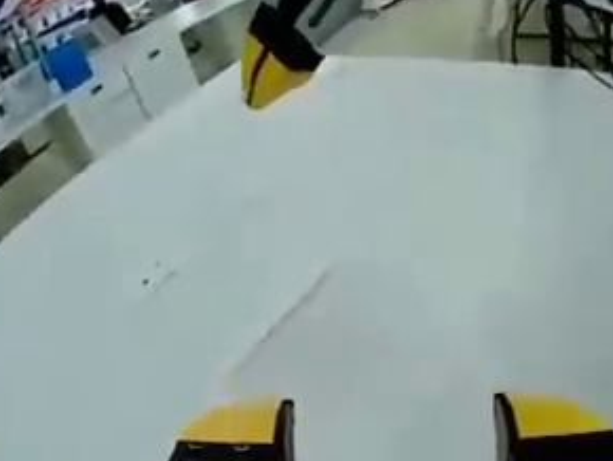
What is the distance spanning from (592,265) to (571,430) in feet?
1.24

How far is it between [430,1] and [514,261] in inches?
168.53

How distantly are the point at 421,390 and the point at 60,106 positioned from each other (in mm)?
2544

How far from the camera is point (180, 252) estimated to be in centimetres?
63.5

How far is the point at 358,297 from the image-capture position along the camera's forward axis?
0.47 m

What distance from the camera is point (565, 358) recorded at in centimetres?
32.7

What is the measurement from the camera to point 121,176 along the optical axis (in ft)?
3.04

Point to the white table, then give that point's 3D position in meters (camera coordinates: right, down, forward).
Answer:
(398, 212), at (0.114, -0.022, 0.547)

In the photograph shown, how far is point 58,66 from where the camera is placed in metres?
2.13

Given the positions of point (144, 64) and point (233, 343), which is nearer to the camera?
point (233, 343)

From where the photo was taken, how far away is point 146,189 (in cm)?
83.5

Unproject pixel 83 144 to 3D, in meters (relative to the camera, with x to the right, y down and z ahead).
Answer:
(-1.305, -0.453, 2.319)

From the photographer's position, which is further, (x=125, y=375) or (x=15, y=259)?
(x=15, y=259)

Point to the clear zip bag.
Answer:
(330, 330)

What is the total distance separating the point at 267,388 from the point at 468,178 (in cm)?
35.8

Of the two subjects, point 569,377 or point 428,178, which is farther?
point 428,178

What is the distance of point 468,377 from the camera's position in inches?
13.94

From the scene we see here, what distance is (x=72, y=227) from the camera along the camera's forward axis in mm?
825

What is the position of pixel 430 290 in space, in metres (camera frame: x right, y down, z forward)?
(0.124, 0.063, 0.441)
